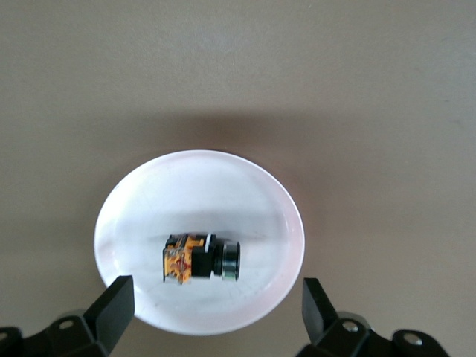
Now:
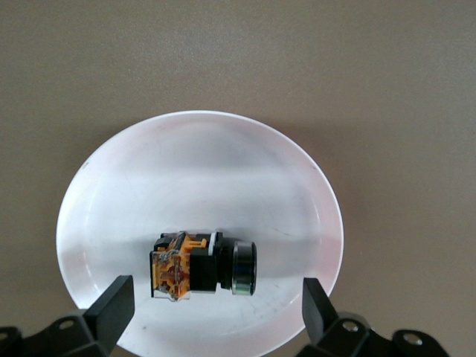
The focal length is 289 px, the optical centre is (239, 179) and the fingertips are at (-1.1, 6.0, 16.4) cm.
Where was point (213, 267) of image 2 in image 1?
[208, 261]
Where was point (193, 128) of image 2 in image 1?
[194, 159]
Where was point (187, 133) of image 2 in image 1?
[190, 163]
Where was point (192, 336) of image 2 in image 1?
[192, 311]
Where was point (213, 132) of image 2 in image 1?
[210, 162]
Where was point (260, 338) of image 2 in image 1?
[244, 312]
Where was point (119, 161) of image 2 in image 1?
[139, 183]
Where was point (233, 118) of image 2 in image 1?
[225, 155]
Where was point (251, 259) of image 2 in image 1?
[236, 255]
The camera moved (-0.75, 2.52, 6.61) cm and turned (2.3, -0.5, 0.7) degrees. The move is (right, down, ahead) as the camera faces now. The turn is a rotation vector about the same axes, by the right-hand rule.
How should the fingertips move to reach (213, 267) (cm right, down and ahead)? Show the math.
Same point in image 1: (208, 261)
Lens distortion: small
Without the rotation = (208, 261) rotated by (-2.3, 0.5, -0.7) degrees = (211, 274)
Shift in y = 274 - 267 = 7 px, too small to triangulate
Depth by eye ≈ 17.8 cm
Right of the camera = (x - centre x) * depth / focal length = (213 - 239) * 17.8 / 289 = -1.6 cm
Down from the camera = (y - centre y) * depth / focal length = (267 - 179) * 17.8 / 289 = 5.4 cm
Offset = (right, down, depth) - fingertips = (-1.6, 5.4, 17.8) - (-1.1, 6.0, 16.4) = (-0.5, -0.6, 1.4) cm
Would the fingertips close on that exact spot? maybe
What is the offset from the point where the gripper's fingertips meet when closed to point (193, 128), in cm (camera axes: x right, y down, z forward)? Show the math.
Same point in image 1: (194, 159)
Lens distortion: small
Without the rotation = (194, 159) rotated by (-2.3, 0.5, -0.7) degrees = (196, 171)
Shift in y = 171 - 128 = 43 px
Pixels from centre = 171 - 179 = -8 px
Depth = (focal length * move down - pixels from centre * move ahead) / shift = (289 * 2.52 - (-8) * 6.61) / 43 = (728.28 - (-52.88)) / 43 = 781.16 / 43 = 18.2 cm
Right of the camera = (x - centre x) * depth / focal length = (193 - 239) * 18.2 / 289 = -2.9 cm
Down from the camera = (y - centre y) * depth / focal length = (128 - 179) * 18.2 / 289 = -3.2 cm
Offset = (right, down, depth) - fingertips = (-2.9, -3.2, 18.2) - (-1.1, 6.0, 16.4) = (-1.8, -9.2, 1.8) cm
Would the fingertips close on that exact spot? no
